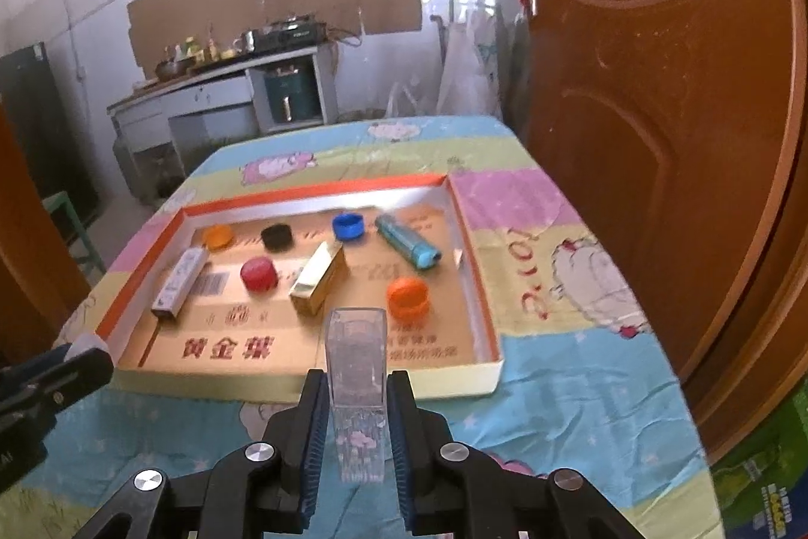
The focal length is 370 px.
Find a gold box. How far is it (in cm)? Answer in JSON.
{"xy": [319, 276], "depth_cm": 26.9}
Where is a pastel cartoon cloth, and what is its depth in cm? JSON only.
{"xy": [578, 413], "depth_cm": 18.0}
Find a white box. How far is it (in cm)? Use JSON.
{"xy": [179, 282], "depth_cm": 30.0}
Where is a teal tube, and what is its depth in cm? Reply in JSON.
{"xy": [407, 247], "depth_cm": 29.0}
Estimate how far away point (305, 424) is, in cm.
9.0
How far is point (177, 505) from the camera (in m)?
0.063
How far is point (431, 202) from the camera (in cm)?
35.8
